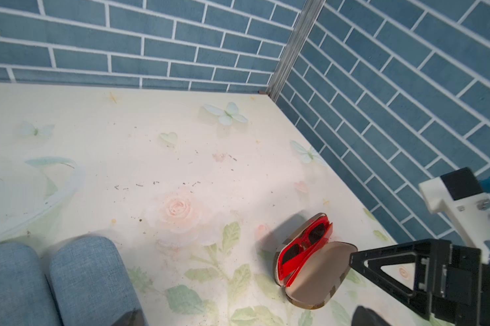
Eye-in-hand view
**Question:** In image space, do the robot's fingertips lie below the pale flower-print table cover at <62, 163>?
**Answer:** Yes.

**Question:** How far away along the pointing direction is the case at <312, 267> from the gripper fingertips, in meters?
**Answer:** 0.202 m from the fingertips.

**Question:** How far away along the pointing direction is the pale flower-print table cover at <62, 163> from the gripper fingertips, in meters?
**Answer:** 0.232 m from the fingertips.

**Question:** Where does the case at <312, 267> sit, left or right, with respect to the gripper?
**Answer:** Pretty sure it's right.

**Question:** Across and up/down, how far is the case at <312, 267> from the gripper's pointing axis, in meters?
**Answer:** The in-plane displacement from the gripper axis to the case at <312, 267> amounts to 0.105 m to the right and 0.184 m down.

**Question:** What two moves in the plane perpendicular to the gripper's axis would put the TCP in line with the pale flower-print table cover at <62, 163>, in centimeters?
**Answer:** Go 26.3 cm to the left and 2.6 cm down.

